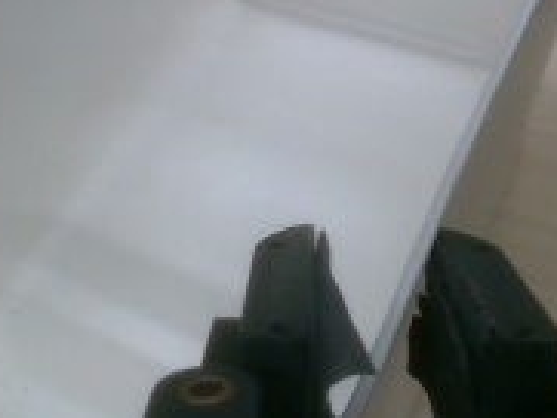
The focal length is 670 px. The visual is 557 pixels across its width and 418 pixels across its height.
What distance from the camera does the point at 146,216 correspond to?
275mm

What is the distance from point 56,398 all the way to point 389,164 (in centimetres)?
15.6

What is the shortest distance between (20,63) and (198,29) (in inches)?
3.52

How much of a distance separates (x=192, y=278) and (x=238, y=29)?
131mm

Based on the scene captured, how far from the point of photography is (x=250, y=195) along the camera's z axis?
0.902 ft

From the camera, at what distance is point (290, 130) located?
29.1 centimetres

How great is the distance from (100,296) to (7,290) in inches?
1.46

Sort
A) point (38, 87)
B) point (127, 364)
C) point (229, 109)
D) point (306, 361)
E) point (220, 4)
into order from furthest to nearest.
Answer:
point (220, 4)
point (229, 109)
point (38, 87)
point (127, 364)
point (306, 361)

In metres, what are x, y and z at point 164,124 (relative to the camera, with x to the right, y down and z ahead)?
(-0.049, -0.037, 0.298)

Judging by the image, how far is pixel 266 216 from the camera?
0.27 m

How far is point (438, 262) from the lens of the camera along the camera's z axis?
91 mm

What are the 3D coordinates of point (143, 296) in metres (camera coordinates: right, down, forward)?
(-0.051, 0.034, 0.258)

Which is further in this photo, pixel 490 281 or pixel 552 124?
pixel 552 124

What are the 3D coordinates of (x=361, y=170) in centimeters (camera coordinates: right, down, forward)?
(3.5, -1.6, 27.6)

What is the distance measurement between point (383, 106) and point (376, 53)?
3.1cm

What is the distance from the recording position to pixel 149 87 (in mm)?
306

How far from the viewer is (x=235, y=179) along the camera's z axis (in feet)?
0.92

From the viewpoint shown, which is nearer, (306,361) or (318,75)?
(306,361)

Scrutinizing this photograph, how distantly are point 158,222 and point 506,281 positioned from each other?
205mm

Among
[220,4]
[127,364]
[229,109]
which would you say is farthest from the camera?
[220,4]

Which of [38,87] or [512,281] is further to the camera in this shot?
[38,87]

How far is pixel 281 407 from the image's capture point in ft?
0.24

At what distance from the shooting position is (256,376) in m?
0.07
